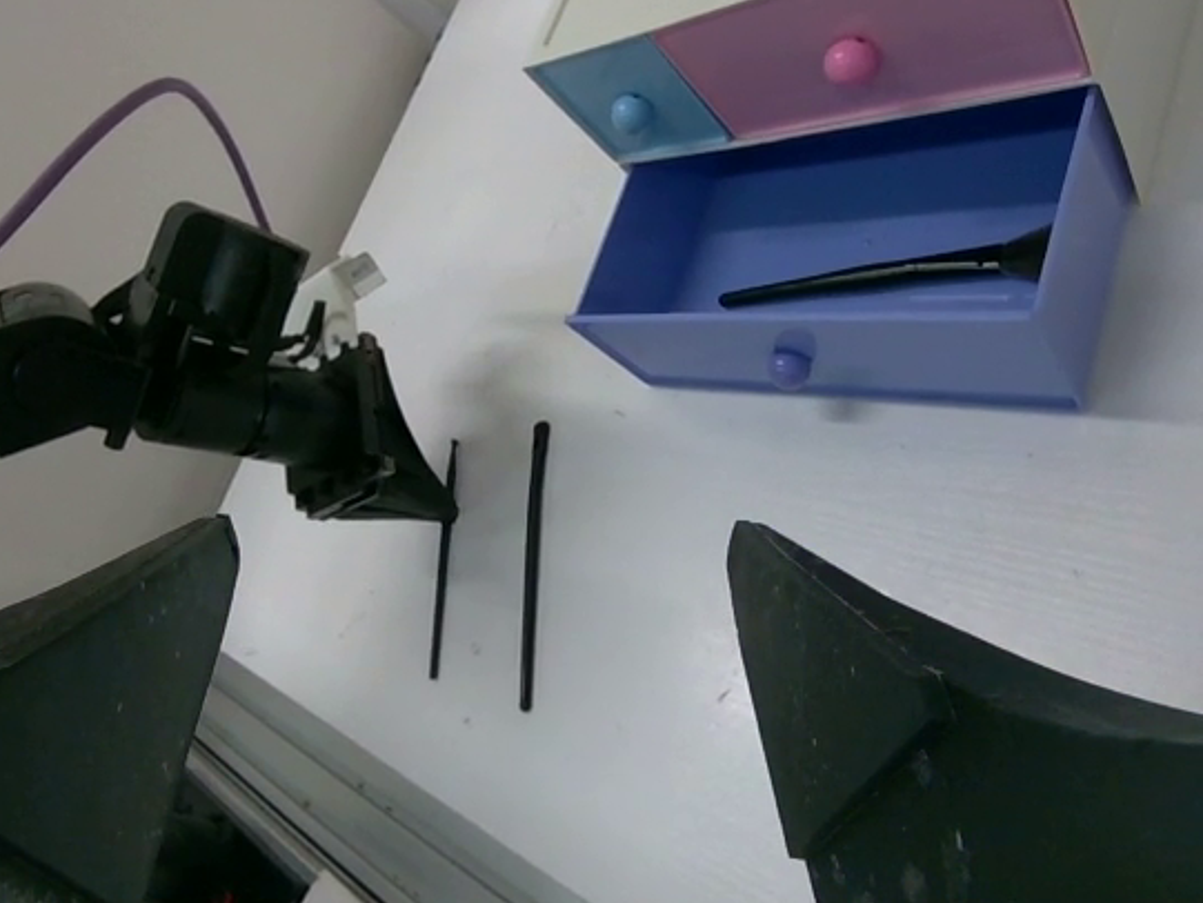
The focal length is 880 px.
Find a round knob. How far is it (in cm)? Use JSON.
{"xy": [854, 58], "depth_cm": 32.8}
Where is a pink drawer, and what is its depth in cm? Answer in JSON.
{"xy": [959, 18], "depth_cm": 30.1}
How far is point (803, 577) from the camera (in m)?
0.113
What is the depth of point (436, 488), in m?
0.552
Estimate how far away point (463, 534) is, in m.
0.555
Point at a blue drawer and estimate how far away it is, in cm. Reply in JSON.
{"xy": [706, 225], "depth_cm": 51.1}
